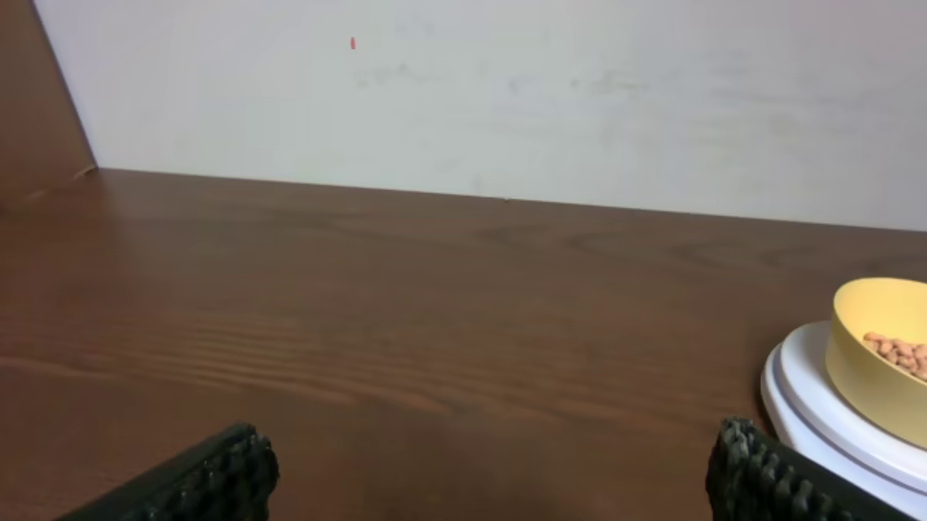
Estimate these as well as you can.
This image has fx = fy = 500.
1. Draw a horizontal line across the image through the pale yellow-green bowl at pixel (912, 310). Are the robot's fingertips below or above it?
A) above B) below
B) below
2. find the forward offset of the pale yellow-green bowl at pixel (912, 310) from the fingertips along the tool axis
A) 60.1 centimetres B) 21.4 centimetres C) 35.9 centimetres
B) 21.4 centimetres
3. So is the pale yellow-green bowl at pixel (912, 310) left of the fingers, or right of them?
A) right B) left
A) right
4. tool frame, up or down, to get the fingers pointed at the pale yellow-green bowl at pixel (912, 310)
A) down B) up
A) down
